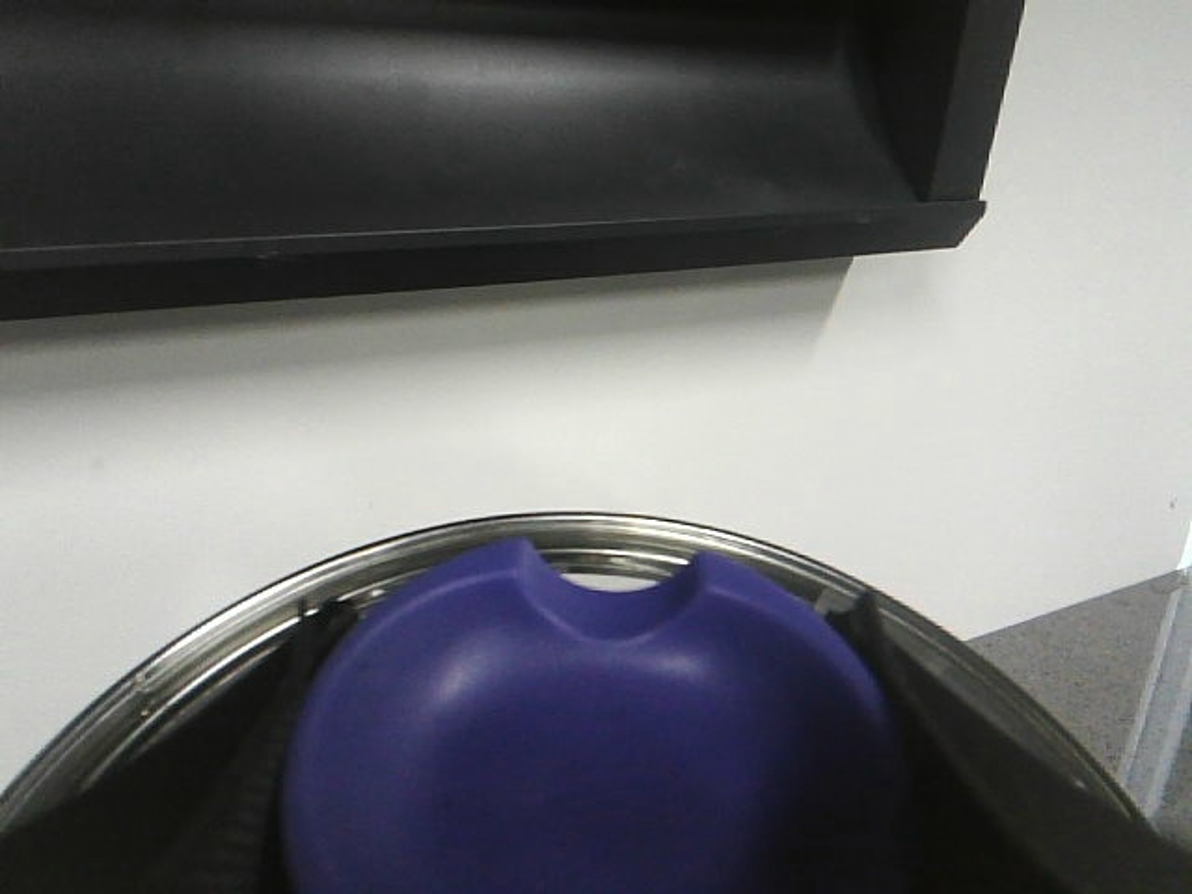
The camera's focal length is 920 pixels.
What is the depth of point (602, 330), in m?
0.42
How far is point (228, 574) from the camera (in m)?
0.38
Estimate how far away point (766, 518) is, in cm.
51.6
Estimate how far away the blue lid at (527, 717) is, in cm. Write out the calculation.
Real size ≈ 5.2 cm
Edges: (302, 717), (891, 717)
Size in the image = 891 − 302 = 589 px
Depth = focal length × real size ÷ size in the image = 920 × 5.2 ÷ 589 = 8.1 cm
